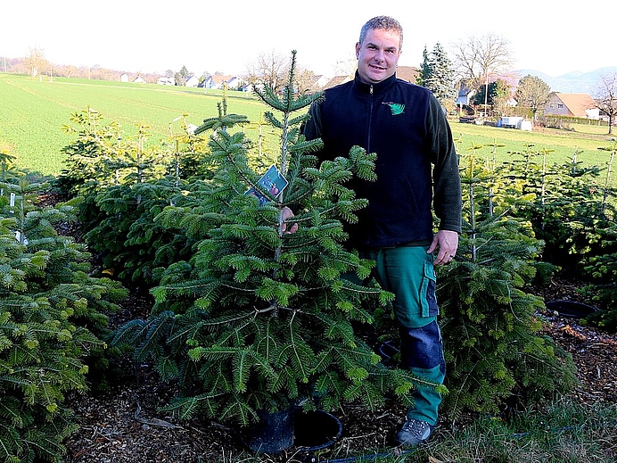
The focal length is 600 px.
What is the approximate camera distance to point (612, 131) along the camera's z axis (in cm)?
6287

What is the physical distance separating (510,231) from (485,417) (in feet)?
5.06

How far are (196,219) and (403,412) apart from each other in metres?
2.02

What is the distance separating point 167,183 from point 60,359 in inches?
151

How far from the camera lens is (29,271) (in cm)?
364

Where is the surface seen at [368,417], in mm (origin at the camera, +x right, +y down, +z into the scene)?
(412, 1274, 4089)

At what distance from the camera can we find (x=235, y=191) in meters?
3.38

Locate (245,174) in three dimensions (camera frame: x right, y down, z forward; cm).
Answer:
(-35, -31, 329)

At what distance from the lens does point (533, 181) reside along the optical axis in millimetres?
9310

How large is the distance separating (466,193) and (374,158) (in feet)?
11.2

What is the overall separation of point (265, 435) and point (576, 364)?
302 centimetres

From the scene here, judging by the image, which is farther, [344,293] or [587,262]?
[587,262]

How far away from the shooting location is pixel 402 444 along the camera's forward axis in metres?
3.69

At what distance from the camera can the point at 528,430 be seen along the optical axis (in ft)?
13.0

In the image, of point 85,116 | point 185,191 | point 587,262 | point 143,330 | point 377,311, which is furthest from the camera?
point 85,116

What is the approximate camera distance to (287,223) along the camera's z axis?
3426 millimetres

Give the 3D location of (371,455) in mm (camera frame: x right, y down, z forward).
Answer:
(376, 1338, 3574)

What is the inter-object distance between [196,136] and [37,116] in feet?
117

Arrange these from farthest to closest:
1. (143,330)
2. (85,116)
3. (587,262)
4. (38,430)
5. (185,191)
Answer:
(85,116)
(587,262)
(185,191)
(143,330)
(38,430)

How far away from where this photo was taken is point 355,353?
3399mm

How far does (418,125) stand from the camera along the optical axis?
11.8 ft

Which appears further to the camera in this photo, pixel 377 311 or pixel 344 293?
pixel 377 311
